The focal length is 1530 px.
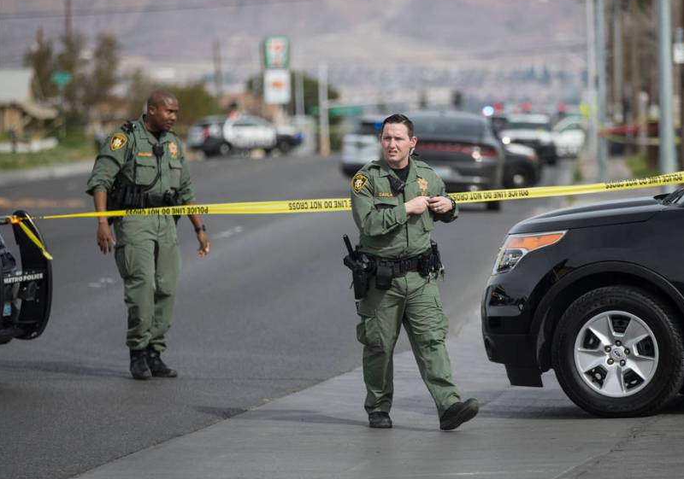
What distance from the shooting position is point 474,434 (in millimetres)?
8188

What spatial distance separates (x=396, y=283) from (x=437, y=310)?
282 millimetres

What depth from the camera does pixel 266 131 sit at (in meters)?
63.8

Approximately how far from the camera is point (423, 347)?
823 centimetres

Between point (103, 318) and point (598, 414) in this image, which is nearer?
point (598, 414)

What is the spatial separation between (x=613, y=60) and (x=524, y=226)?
63.6 meters

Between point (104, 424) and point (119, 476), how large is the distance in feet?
4.80

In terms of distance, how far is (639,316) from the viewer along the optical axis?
8259mm

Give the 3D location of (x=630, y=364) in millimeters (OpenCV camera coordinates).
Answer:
(1562, 676, 8290)

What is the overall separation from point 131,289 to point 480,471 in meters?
3.77

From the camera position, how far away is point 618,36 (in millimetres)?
56315

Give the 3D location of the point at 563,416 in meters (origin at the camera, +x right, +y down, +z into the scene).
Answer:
(1.25, 1.00, 8.69)

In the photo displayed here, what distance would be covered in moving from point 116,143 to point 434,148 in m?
14.5

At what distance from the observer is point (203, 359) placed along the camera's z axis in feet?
37.2

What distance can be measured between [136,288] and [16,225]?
2.93 ft

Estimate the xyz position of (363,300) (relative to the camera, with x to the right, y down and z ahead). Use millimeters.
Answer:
(118, 334, 8299)

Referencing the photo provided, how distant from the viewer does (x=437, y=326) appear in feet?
27.0

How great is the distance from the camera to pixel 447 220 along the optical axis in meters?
8.24

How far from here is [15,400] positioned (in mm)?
9622

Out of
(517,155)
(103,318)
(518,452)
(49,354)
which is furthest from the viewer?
(517,155)

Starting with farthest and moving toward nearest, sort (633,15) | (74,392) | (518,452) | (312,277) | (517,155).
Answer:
(633,15) → (517,155) → (312,277) → (74,392) → (518,452)

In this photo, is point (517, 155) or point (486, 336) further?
point (517, 155)

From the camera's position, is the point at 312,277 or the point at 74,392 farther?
the point at 312,277
